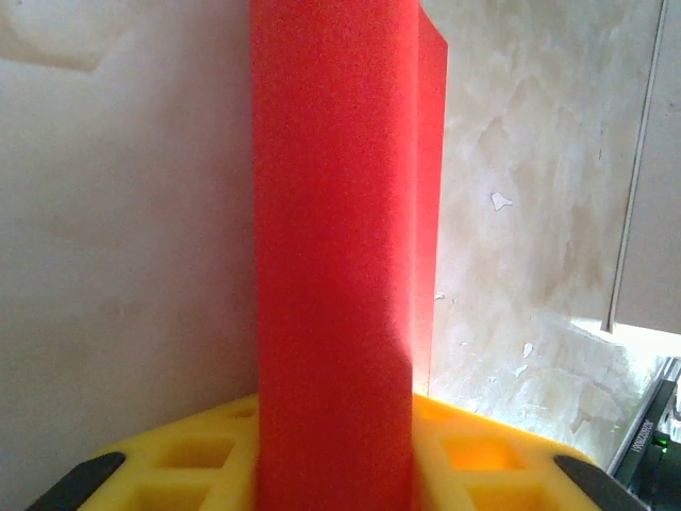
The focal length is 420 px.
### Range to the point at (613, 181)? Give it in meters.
0.246

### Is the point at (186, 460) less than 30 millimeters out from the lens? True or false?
False.

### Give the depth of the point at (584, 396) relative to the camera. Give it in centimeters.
24.5

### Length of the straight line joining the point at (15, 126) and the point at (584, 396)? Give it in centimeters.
28.7

